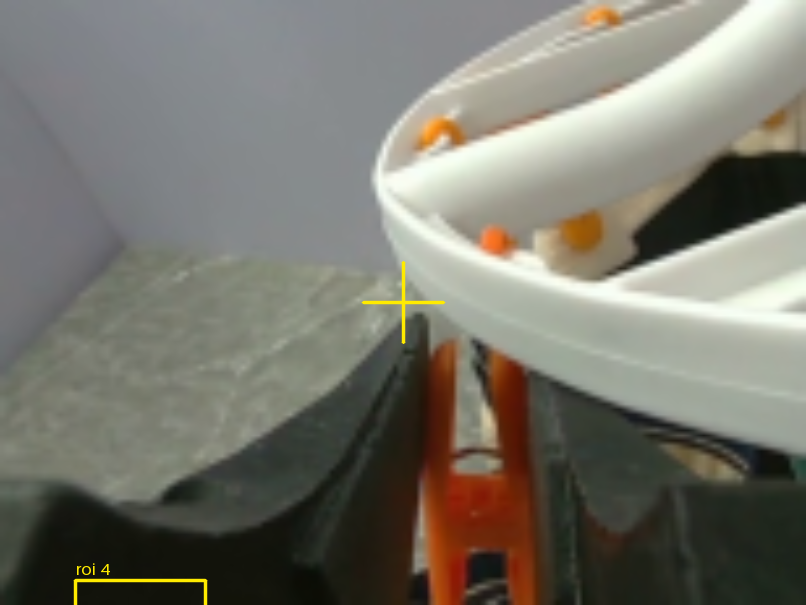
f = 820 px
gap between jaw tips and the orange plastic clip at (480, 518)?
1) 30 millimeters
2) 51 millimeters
1

